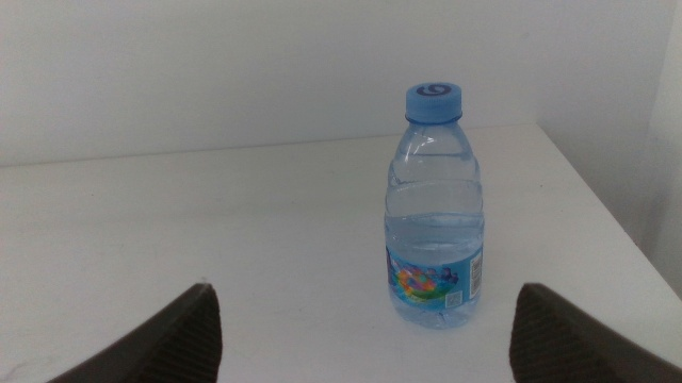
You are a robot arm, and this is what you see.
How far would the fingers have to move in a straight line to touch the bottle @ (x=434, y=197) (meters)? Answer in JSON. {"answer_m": 0.173}
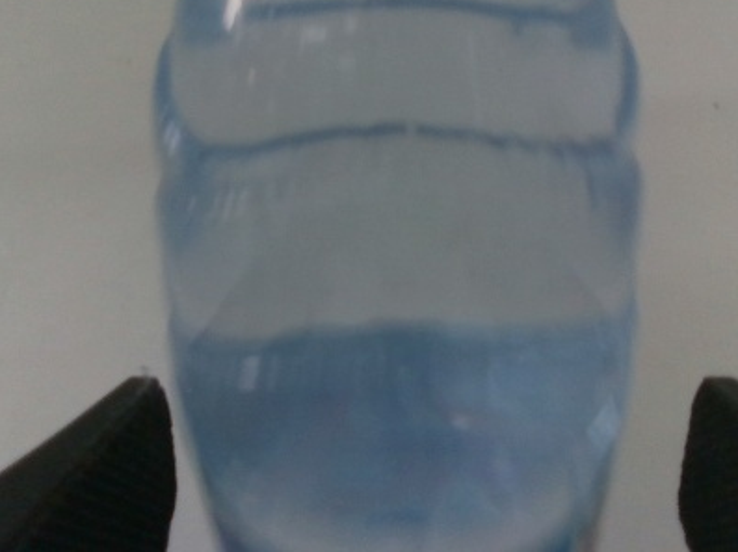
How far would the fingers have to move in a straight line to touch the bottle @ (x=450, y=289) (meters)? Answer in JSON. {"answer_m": 0.120}
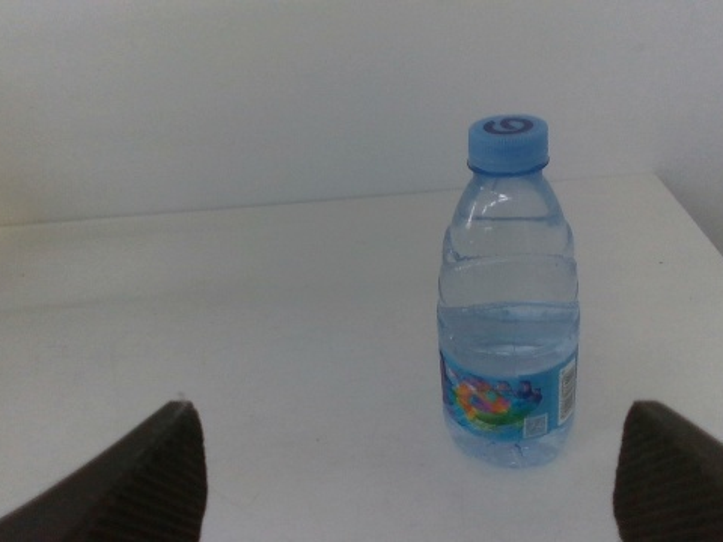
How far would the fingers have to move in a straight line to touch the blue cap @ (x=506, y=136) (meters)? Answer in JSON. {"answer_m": 0.161}
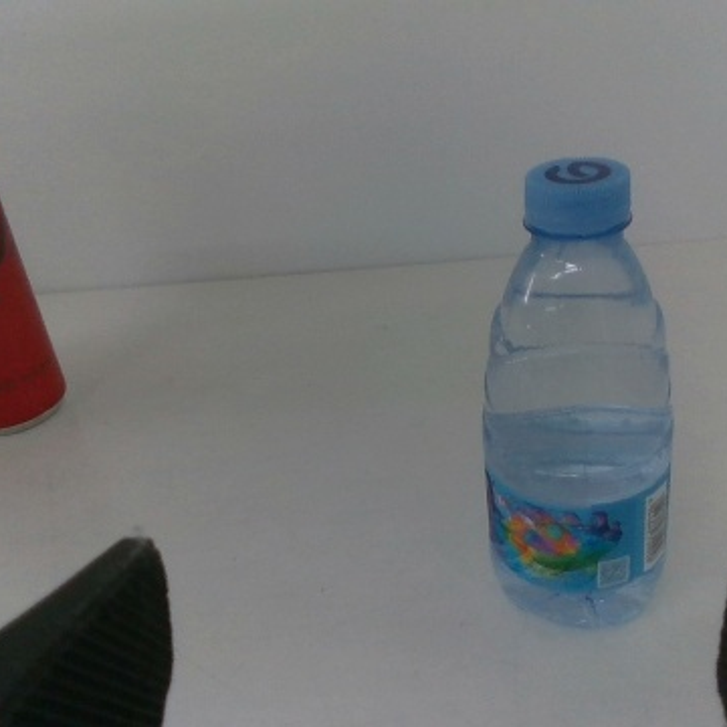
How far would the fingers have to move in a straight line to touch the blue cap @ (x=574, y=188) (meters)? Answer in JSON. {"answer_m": 0.160}
